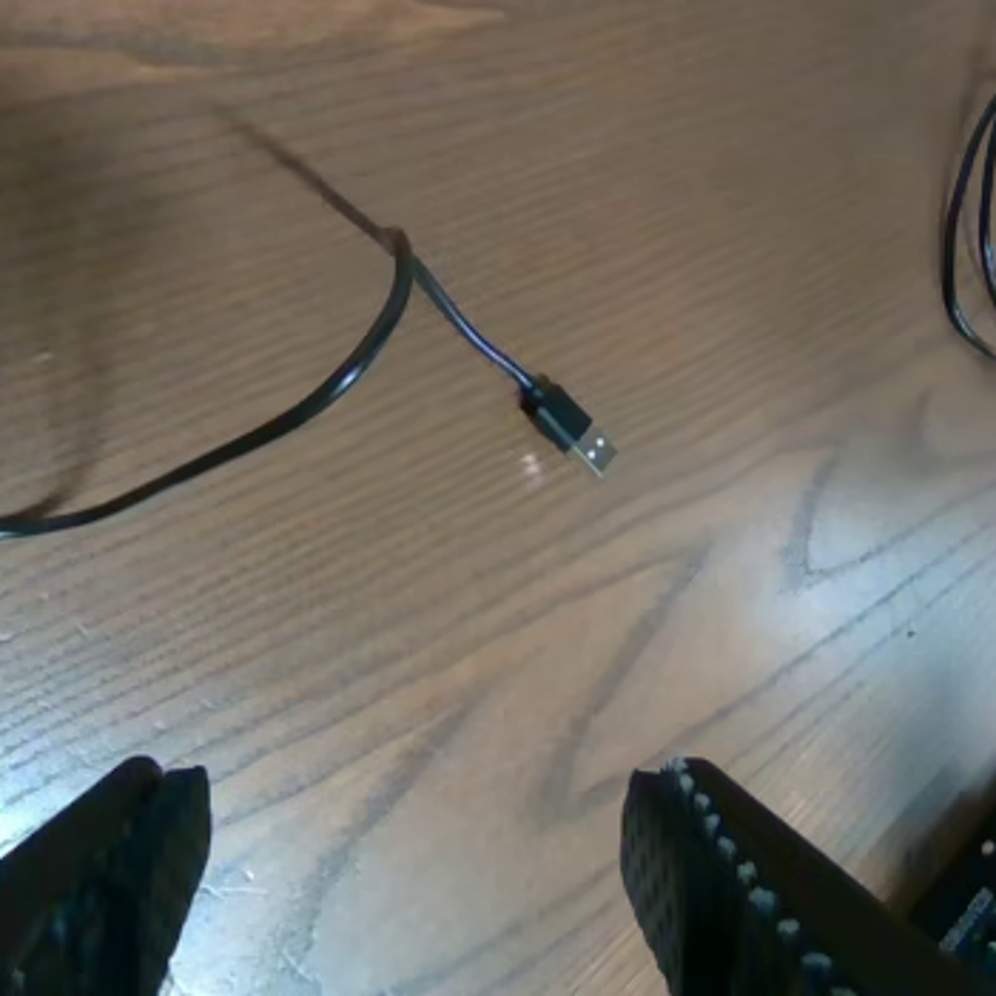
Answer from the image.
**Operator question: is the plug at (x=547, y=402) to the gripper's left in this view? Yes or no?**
no

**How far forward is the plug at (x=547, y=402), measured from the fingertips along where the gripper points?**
18.8 cm

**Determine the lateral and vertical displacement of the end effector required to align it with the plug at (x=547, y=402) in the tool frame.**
3.8 cm to the right / 2.7 cm down

